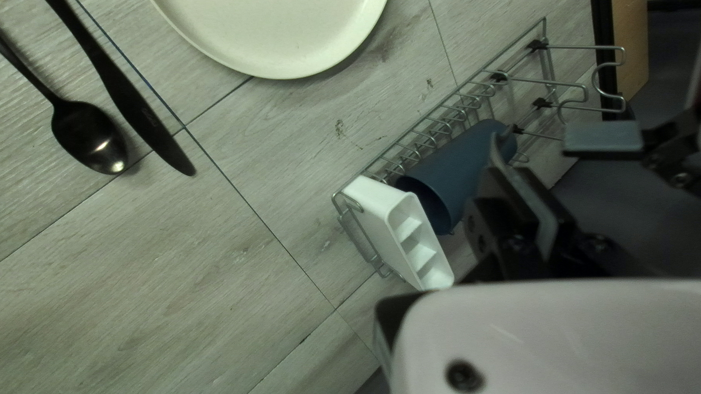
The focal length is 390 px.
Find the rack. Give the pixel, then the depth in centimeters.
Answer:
(440,109), 52.0 centimeters

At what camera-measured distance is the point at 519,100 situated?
59.8 cm

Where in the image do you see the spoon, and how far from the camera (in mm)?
(87,134), 314 mm

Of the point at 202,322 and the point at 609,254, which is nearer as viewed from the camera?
the point at 609,254

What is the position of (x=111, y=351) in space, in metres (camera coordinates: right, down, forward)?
(-0.233, 0.156, 0.390)

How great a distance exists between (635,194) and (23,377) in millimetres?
852

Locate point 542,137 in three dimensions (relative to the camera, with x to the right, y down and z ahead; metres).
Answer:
(0.324, -0.095, 0.651)

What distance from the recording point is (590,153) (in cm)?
23.0

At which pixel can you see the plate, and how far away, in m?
(284,37), 0.381 m

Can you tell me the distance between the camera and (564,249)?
12.1cm

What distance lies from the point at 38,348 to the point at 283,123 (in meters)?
0.306

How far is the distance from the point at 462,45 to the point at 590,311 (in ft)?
1.613

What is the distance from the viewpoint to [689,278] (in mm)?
537

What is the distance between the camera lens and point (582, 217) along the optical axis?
677 millimetres

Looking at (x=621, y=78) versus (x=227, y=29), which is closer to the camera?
(x=227, y=29)

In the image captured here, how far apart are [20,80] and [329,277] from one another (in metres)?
0.364

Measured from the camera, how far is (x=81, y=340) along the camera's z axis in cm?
37.1

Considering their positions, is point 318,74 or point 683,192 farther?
point 683,192

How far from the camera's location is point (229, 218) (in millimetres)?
412

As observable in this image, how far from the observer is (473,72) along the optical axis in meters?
0.532
